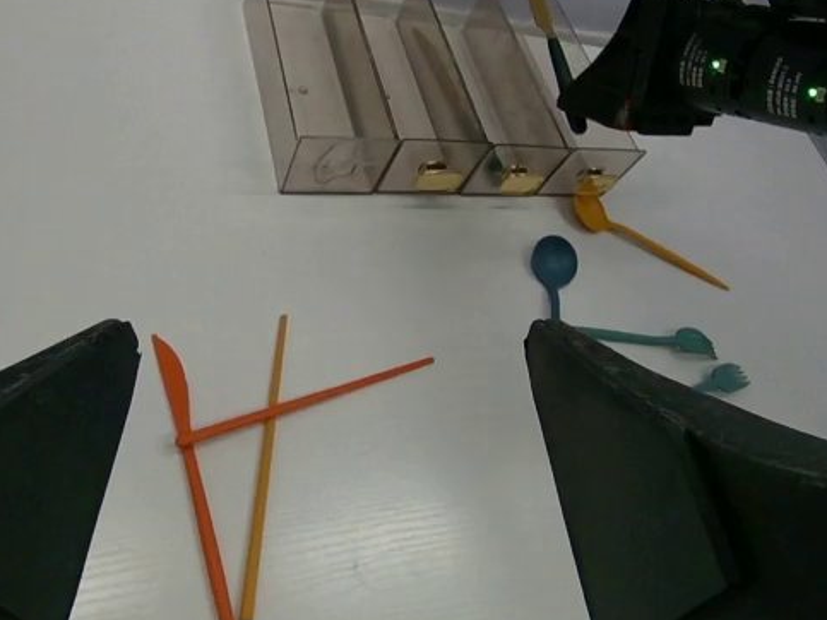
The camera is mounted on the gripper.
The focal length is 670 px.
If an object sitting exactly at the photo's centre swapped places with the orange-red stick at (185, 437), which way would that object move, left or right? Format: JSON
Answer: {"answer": "left"}
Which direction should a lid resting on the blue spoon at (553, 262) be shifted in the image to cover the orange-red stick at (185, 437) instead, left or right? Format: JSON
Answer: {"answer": "left"}
